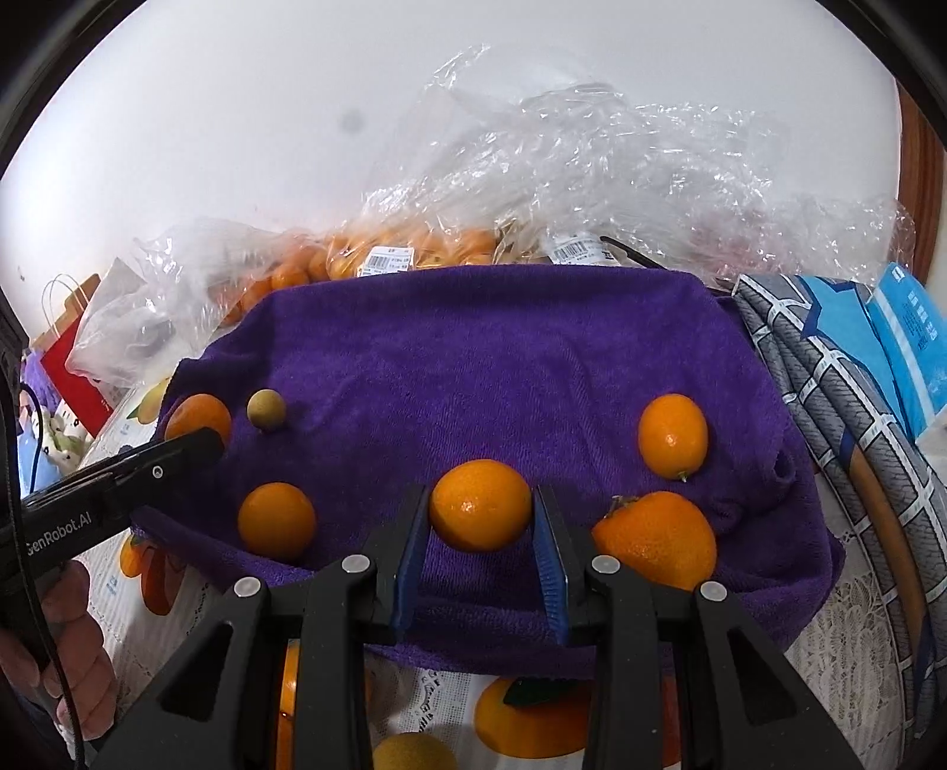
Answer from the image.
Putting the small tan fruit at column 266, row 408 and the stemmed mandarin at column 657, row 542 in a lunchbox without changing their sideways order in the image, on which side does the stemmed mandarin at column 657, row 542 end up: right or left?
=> right
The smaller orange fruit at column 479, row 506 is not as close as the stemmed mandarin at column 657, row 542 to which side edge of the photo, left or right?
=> right
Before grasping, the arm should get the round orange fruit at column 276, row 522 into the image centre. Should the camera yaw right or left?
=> left
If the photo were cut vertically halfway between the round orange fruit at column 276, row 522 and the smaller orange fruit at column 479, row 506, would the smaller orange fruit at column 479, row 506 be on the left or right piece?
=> right
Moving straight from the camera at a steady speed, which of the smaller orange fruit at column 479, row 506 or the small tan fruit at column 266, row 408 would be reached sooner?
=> the smaller orange fruit
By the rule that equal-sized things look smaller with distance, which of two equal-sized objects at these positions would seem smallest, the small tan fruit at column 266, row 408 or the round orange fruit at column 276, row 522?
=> the small tan fruit
